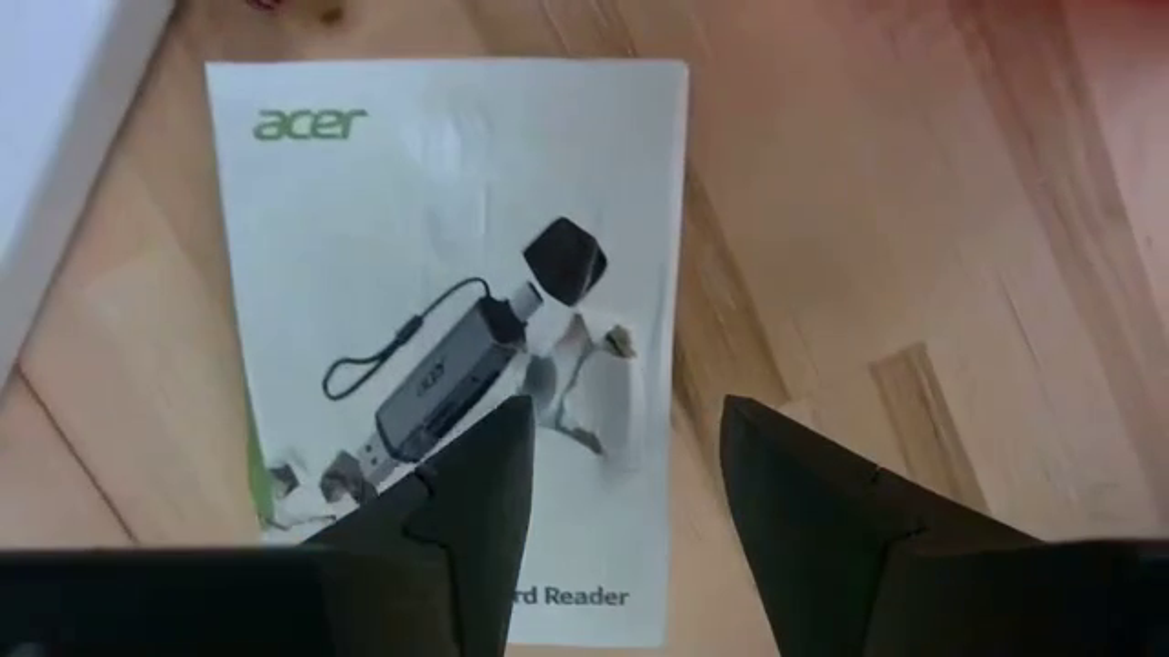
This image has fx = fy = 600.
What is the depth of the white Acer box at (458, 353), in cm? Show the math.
Real span ~ 9.3 cm
Edges: (243, 353), (671, 353)
Span in pixels = 671 - 243 = 428 px
Depth = focal length * real span / span in pixels = 600 * 9.3 / 428 = 13.0 cm
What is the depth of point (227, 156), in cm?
12.1
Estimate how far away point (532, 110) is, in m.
0.116
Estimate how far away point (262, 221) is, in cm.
12.4
